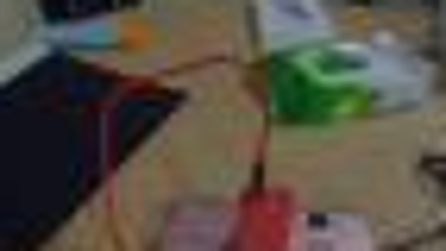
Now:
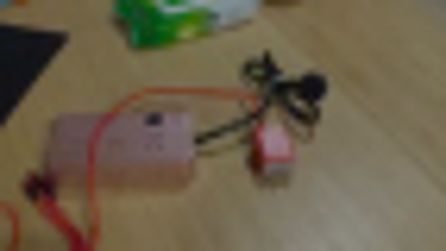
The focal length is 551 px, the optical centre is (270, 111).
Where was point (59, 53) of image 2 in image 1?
[174, 115]
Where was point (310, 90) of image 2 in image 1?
out of view
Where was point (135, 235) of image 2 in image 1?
out of view
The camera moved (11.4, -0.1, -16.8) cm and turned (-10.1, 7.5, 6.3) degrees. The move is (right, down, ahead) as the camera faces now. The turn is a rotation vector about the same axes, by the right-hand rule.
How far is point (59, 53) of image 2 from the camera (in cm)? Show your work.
Match in image 1: (174, 115)
Lens distortion: too large to triangulate
Depth by eye ≈ 74.6 cm
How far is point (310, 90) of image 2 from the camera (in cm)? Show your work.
Match in image 1: out of view, so can't triangulate
Depth by eye ≈ 65.6 cm
